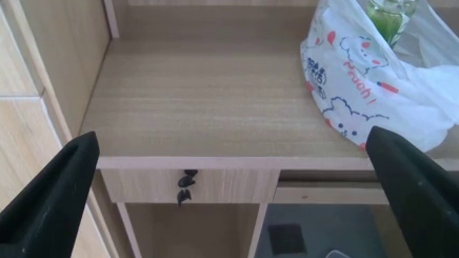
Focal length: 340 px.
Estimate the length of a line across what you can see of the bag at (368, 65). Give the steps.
Physical size: about 23.4 cm
Opposite edges: (314, 99), (442, 20)
Apparent size = sqrt((442 - 314)^2 + (99 - 20)^2) = 150 px
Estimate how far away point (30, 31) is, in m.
0.359
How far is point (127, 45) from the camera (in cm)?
62.8
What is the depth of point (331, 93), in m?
0.486
